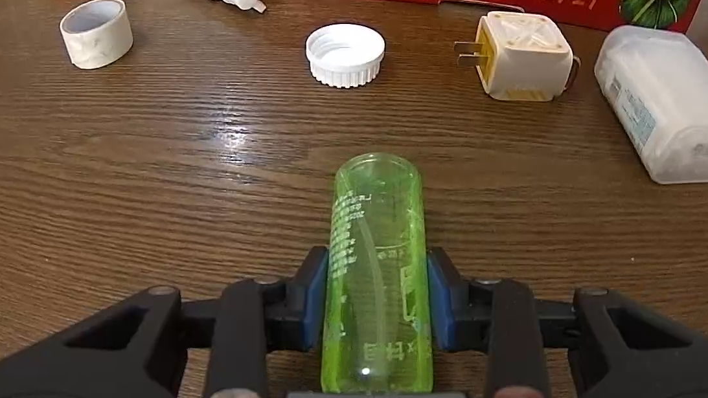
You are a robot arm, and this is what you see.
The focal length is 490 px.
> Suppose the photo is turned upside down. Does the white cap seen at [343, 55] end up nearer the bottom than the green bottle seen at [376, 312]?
yes
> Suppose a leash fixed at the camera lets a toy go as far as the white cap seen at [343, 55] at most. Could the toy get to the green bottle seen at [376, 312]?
yes
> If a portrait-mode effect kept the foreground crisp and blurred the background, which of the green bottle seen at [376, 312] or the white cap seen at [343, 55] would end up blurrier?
the white cap
